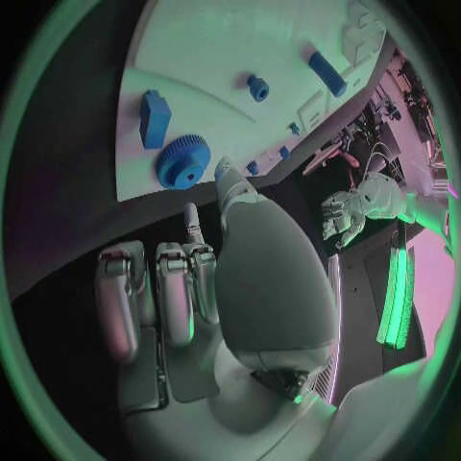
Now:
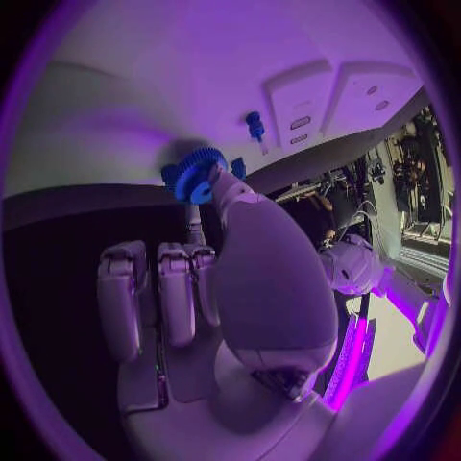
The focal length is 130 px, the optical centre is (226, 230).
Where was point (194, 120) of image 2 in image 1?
[270, 135]
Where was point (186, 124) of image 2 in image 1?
[267, 137]
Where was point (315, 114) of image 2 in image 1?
[320, 109]
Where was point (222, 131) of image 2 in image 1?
[279, 135]
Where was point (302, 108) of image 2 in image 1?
[314, 111]
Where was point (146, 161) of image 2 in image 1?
[243, 161]
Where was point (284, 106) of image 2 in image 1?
[306, 115]
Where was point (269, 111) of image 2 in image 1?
[299, 119]
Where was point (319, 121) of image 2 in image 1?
[323, 110]
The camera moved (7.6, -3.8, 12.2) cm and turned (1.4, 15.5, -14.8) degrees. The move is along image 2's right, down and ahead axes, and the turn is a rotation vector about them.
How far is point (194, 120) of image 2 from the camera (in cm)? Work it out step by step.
Same point in image 1: (270, 135)
Lens distortion: too large to triangulate
Depth by eye: about 8.7 cm
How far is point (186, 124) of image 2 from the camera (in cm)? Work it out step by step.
Same point in image 1: (267, 137)
Lens distortion: too large to triangulate
Depth by eye: about 8.7 cm
